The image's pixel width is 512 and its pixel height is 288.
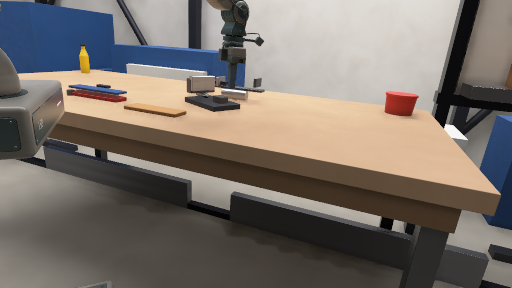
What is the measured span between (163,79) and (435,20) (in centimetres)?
242.9

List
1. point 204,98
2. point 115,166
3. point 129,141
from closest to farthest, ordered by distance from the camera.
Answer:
point 129,141 < point 204,98 < point 115,166

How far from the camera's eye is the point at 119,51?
2.826m

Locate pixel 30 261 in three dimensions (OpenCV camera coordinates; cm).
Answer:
(-105.3, 54.9, 140.5)

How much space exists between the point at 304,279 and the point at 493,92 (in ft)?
3.981

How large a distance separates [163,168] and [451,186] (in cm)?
223.4

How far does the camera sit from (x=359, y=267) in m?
1.521

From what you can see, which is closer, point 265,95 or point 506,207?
point 265,95

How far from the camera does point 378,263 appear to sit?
156.0 cm

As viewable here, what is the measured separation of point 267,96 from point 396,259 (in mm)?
1056

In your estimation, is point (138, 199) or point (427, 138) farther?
point (138, 199)

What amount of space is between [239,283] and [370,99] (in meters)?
2.372

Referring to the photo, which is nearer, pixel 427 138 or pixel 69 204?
pixel 427 138

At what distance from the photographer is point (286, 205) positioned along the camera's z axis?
1.707 m

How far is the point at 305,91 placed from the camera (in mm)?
3289

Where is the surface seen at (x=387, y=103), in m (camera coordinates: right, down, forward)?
(0.585, -0.180, 1.338)

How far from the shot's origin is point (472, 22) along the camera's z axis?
4.769 ft

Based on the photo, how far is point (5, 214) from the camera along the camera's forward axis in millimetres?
1746

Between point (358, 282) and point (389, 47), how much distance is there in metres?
2.294

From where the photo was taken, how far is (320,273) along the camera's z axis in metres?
1.461

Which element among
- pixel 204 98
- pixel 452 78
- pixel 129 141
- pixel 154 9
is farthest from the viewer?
pixel 154 9

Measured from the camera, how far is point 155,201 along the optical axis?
2000mm

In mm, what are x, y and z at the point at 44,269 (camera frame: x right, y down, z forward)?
(-959, 569, 1364)
